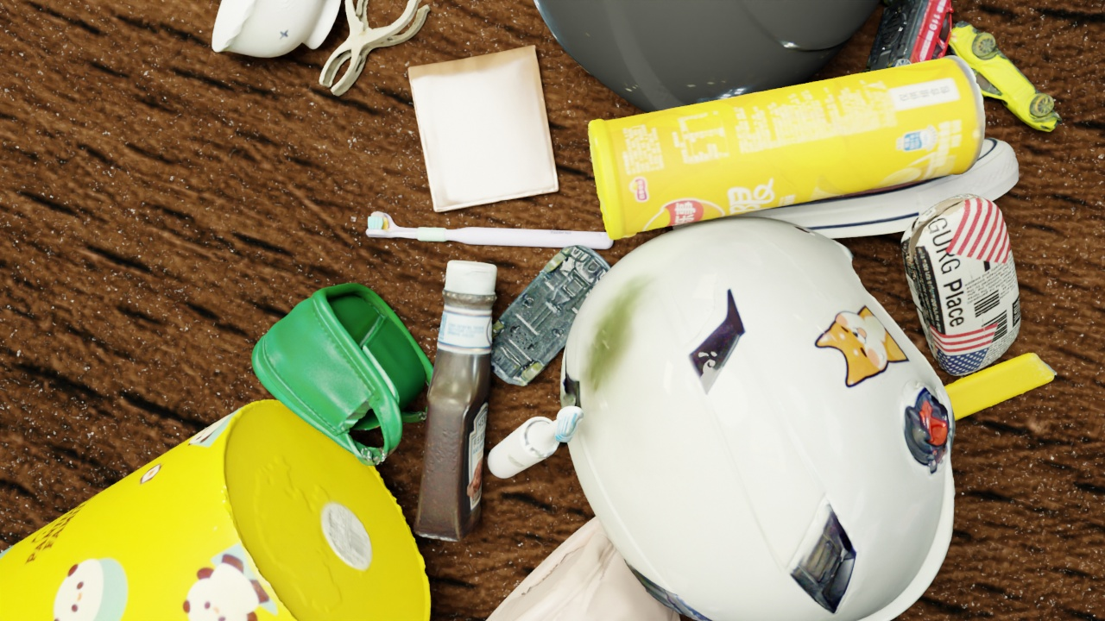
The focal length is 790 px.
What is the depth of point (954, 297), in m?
0.523
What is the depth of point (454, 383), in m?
0.551
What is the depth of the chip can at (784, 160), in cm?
46.5
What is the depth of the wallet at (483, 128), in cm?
61.2
